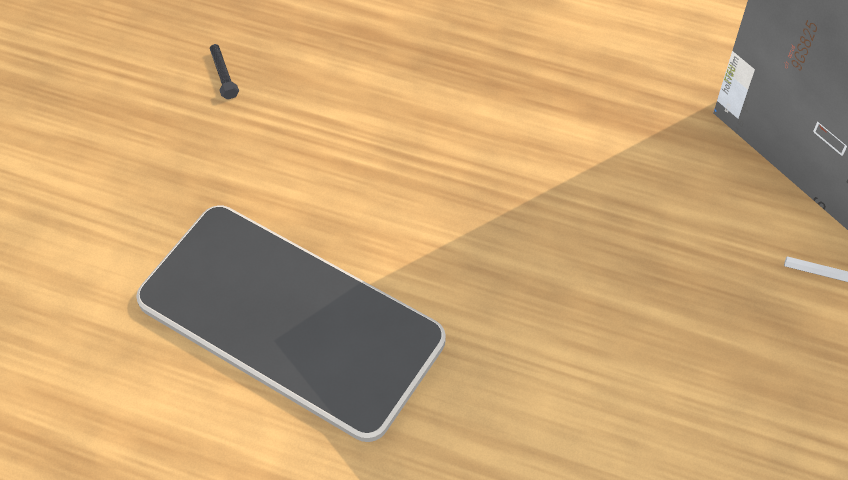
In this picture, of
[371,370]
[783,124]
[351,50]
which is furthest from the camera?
[351,50]

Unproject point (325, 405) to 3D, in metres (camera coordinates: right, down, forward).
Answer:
(-0.048, 0.081, 0.597)

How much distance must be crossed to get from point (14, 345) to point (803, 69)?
0.426 metres

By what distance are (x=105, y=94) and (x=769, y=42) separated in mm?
375

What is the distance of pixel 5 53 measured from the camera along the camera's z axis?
73.0 cm

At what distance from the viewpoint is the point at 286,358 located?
2.004 feet

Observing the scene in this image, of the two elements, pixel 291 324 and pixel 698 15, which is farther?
pixel 698 15

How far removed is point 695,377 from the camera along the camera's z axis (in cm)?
61.1

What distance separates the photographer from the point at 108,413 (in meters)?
0.605

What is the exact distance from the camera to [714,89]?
70.8 cm

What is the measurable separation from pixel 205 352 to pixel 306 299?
0.190 feet

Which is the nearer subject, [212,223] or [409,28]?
[212,223]

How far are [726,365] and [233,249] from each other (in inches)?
10.33

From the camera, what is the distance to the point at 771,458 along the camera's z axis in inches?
23.16

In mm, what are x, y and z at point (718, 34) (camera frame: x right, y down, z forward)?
(177, -123, 730)

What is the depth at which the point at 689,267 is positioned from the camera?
2.117ft

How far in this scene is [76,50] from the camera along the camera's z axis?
2.396 feet

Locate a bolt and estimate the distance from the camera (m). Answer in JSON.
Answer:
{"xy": [223, 74], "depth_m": 0.709}
